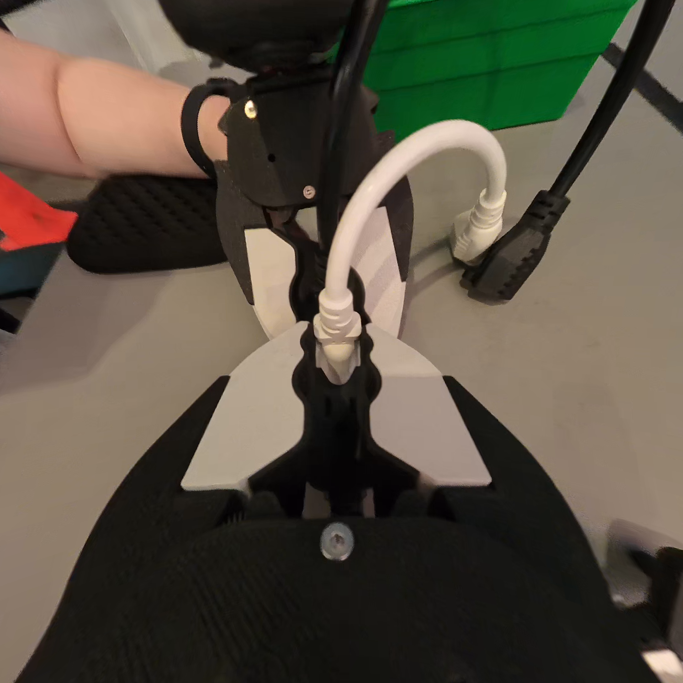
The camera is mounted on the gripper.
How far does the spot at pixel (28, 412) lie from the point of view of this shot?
20.0cm
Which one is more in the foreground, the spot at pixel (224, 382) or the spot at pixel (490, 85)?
The spot at pixel (224, 382)
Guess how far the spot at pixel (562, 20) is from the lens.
21.2cm
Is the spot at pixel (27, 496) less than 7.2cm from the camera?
Nope
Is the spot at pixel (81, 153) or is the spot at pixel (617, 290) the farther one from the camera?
The spot at pixel (81, 153)
